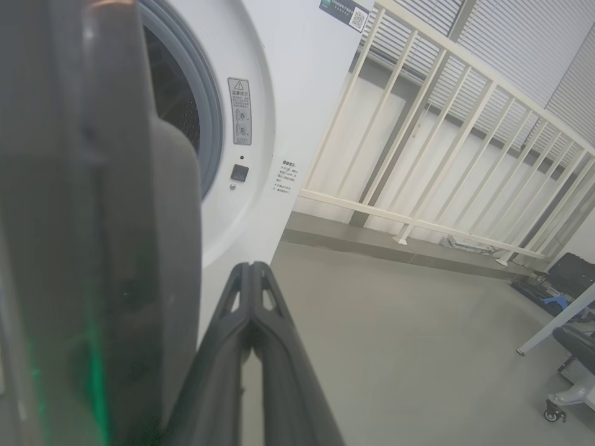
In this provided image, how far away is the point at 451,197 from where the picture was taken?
1945 mm

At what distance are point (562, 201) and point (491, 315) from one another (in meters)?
1.30

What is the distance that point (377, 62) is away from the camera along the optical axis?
146.1 centimetres

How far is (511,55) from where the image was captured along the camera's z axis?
5.851 feet

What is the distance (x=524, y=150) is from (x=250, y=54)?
2.15 metres

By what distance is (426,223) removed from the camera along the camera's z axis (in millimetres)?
1931

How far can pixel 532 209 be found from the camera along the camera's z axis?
7.432ft

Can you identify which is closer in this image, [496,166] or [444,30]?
[444,30]

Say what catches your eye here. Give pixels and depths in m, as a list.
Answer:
- pale railing (452, 123): 1.738 m

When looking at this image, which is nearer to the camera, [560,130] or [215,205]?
[215,205]

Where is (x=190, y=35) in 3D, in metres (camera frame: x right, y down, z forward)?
(-0.123, -0.217, 0.345)

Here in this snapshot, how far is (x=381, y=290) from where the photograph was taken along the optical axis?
139.0 centimetres

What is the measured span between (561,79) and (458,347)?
1.83 m

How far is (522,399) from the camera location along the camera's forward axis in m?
1.03

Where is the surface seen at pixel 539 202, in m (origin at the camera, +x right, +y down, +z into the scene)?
(1.659, -0.139, 2.263)

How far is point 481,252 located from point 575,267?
0.61 metres

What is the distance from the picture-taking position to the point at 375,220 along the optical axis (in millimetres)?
1966
